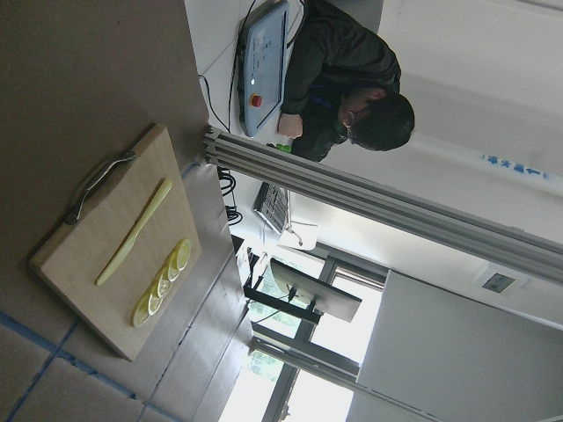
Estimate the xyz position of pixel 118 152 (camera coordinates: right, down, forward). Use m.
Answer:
(-0.183, -0.068, 0.457)

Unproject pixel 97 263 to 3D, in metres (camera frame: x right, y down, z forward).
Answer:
(-0.210, 0.057, 0.465)

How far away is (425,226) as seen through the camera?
0.60 meters

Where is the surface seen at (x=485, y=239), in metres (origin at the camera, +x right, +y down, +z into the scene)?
(0.281, 0.036, 0.565)

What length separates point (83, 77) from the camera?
40.8cm

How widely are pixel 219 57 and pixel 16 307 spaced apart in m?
0.55

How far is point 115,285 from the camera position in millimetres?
520

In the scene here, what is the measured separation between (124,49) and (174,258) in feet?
1.05

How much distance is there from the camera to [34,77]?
0.36m

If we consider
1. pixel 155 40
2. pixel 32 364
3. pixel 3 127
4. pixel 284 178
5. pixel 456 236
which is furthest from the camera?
pixel 284 178

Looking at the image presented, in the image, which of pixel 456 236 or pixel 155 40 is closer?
pixel 155 40

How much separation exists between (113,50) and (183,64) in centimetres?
13.3

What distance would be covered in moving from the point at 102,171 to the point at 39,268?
11.6 centimetres

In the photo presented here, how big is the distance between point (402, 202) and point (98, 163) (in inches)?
16.27

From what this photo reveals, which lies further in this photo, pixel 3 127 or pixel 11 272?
pixel 11 272

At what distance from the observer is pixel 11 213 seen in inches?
14.31

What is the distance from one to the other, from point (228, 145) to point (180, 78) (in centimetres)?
14.4

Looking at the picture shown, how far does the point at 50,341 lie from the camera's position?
0.46 m

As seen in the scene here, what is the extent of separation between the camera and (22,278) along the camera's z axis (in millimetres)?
392

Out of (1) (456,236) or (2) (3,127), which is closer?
(2) (3,127)

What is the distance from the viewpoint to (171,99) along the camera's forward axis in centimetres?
53.9

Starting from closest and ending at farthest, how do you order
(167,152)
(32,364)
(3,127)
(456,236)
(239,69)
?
(3,127) → (32,364) → (167,152) → (456,236) → (239,69)

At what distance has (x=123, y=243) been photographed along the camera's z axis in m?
0.50
